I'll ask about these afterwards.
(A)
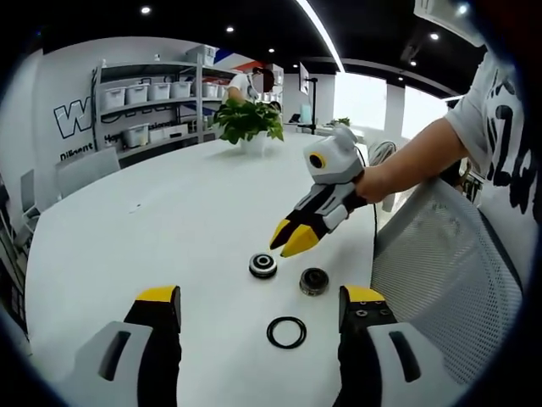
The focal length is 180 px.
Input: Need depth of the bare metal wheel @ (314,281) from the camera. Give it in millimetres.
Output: 232 mm
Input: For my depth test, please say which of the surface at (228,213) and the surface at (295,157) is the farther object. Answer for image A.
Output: the surface at (295,157)
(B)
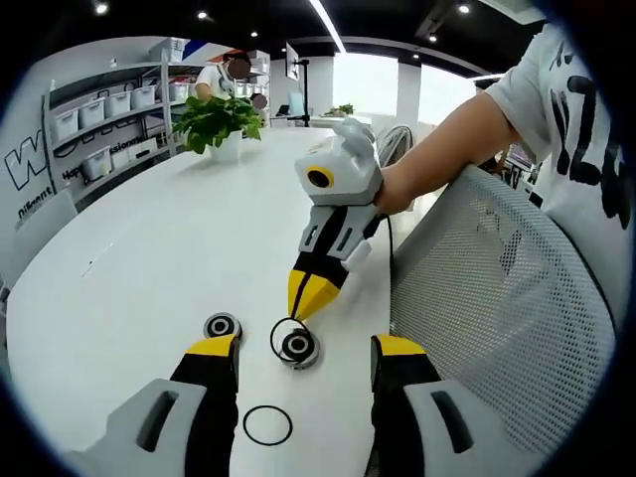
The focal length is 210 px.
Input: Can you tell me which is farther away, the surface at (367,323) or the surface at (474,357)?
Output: the surface at (367,323)
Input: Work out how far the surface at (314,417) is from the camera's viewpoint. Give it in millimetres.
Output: 140 mm
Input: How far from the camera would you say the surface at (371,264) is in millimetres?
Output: 305 mm
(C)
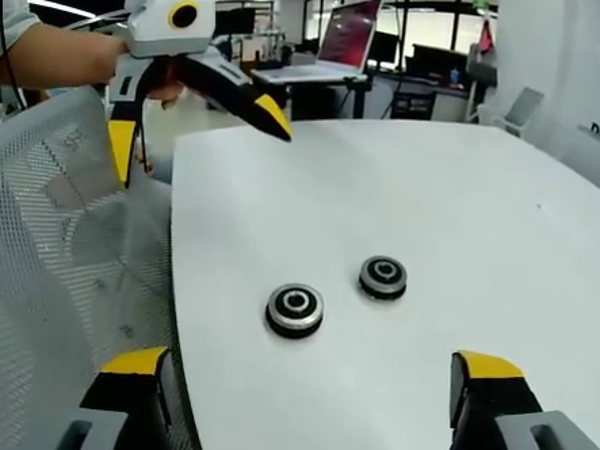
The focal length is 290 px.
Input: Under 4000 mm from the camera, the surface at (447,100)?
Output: yes
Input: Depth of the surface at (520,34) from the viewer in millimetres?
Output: 1432 mm
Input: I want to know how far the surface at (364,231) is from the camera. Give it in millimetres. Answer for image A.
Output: 360 mm
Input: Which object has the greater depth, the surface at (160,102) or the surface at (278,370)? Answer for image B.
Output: the surface at (160,102)
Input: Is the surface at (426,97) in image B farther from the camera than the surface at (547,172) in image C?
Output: yes
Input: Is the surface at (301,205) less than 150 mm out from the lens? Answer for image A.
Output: no
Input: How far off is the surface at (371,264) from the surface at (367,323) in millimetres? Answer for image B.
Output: 102 mm
